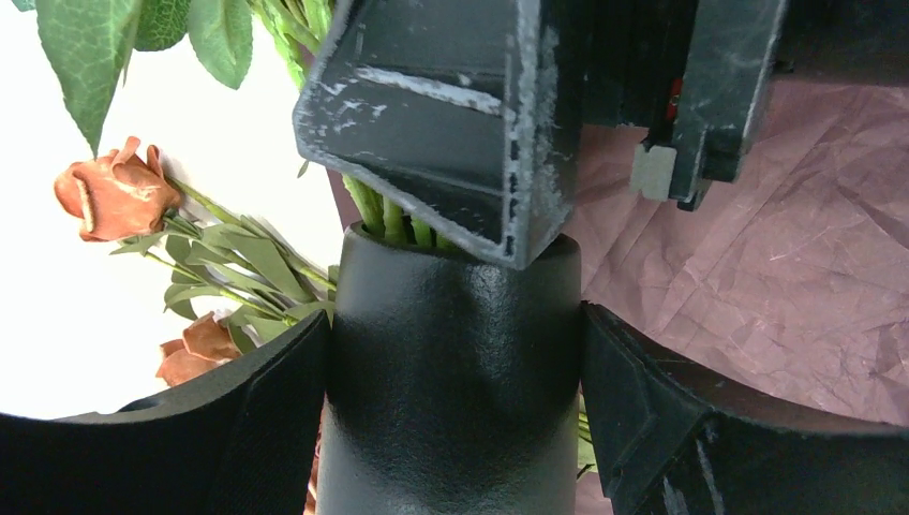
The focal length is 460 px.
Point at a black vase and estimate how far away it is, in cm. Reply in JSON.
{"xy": [449, 424], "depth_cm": 10.8}
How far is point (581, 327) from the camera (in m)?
0.135
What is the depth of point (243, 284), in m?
0.214
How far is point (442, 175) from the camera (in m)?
0.091
